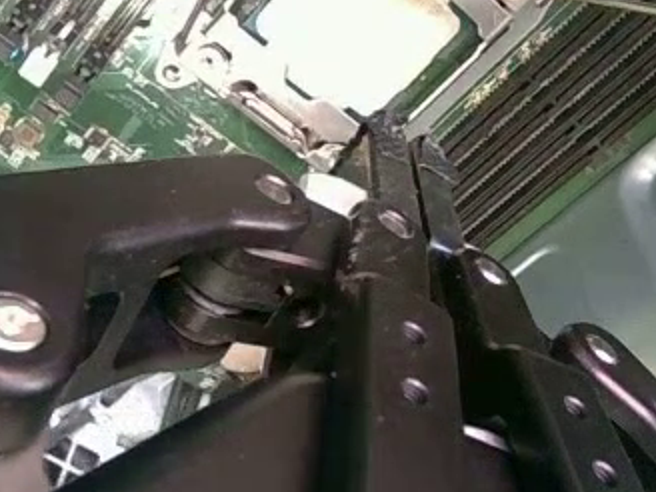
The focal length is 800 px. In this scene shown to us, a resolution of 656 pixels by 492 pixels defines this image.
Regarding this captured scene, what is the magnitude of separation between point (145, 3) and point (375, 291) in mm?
144

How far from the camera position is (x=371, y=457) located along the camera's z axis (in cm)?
7.1

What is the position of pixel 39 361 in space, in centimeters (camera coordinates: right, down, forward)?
(-2.4, 1.0, 6.7)

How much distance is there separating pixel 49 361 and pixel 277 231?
43mm

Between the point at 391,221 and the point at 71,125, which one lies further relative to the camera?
the point at 71,125

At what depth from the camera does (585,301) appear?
0.728 ft

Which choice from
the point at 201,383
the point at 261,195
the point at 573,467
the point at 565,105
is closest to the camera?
the point at 573,467

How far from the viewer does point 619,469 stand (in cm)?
8.6

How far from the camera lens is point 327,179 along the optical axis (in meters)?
0.134

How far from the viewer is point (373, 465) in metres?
0.070

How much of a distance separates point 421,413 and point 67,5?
0.171 metres

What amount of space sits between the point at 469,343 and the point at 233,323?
32 millimetres

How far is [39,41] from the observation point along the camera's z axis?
0.206 metres

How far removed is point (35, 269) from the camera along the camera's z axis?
76 millimetres

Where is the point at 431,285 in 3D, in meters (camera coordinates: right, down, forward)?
(0.016, 0.006, 0.122)

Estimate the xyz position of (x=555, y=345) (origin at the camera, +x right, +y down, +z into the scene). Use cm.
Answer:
(3.4, 1.5, 11.8)

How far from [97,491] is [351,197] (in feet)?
0.253

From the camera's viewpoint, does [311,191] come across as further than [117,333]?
Yes

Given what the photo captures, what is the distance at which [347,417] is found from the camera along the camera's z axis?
0.253 feet

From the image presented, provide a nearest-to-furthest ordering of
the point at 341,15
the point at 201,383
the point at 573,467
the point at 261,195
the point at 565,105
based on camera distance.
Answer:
the point at 573,467 → the point at 261,195 → the point at 341,15 → the point at 565,105 → the point at 201,383

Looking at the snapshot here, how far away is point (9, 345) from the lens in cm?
6.7

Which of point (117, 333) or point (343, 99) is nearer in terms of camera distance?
point (117, 333)
